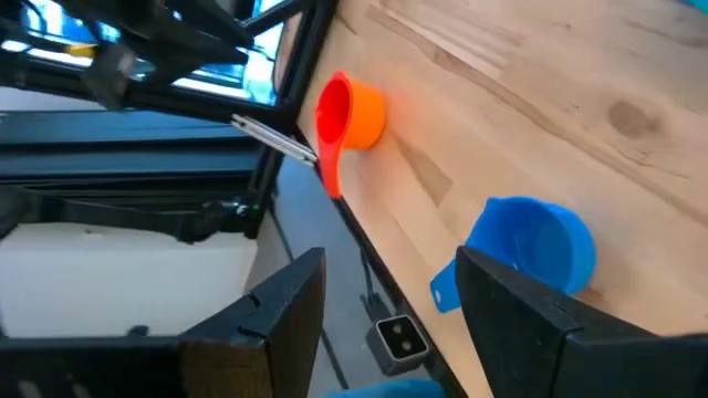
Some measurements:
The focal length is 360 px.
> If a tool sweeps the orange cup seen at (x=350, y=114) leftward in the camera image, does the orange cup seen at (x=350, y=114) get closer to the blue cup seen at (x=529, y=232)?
no
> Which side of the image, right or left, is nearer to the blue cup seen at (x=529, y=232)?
right
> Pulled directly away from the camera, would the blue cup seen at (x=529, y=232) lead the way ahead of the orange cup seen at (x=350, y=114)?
no
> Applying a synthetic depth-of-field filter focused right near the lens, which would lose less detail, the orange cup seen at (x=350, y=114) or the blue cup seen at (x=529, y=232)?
the blue cup
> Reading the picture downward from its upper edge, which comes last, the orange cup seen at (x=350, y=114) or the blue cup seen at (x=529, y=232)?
the blue cup
